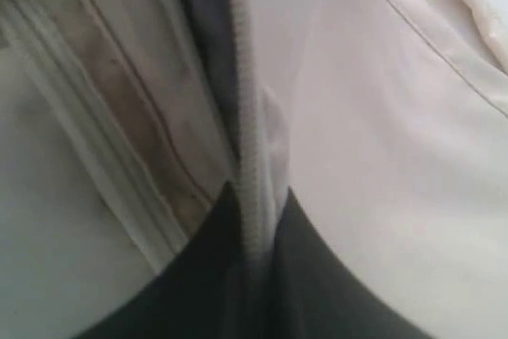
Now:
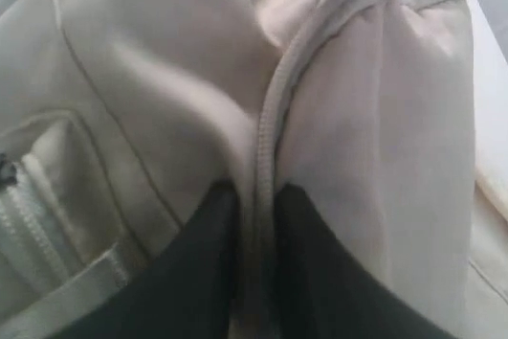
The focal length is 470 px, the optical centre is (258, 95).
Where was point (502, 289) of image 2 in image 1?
[449, 56]
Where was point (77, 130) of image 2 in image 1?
out of view
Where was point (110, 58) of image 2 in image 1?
out of view
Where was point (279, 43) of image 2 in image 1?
out of view
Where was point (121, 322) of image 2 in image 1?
on the gripper
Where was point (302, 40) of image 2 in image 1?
out of view
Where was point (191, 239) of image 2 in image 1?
on the gripper
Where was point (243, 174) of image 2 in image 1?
out of view
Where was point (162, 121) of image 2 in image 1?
out of view
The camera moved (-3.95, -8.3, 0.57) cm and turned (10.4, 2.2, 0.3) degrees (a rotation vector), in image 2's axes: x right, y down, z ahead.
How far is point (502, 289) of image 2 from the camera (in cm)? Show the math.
Same point in image 1: (449, 56)
Lens distortion: small
Without the rotation = (449, 56) rotated by (-10.4, -2.2, -0.3) degrees = (428, 141)
Disparity in y = 141 − 289 = -148 px
Pixels from centre = 141 − 95 = 46 px
Depth = (focal length × move down − pixels from centre × move ahead) / disparity = (470 × (-8.3) − 46 × 0.57) / (-148) = (-3901 − 26.22) / (-148) = -3927.22 / (-148) = 26.5 cm
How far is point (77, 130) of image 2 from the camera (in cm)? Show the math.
Same point in image 1: out of view, so can't triangulate
Depth ≈ 12.5 cm
